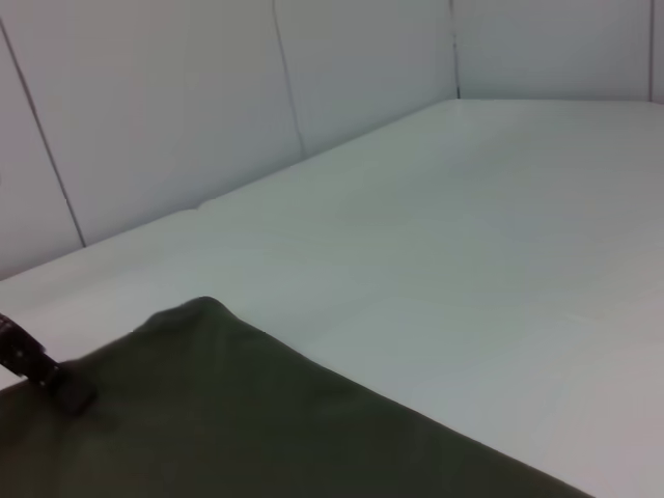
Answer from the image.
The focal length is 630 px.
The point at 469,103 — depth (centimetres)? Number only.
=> 121.4
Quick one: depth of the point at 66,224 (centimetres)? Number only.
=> 84.5
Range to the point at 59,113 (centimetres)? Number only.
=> 80.7
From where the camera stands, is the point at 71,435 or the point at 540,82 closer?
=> point at 71,435
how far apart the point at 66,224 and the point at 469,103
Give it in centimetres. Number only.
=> 75.9
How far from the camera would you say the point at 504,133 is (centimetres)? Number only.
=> 98.7
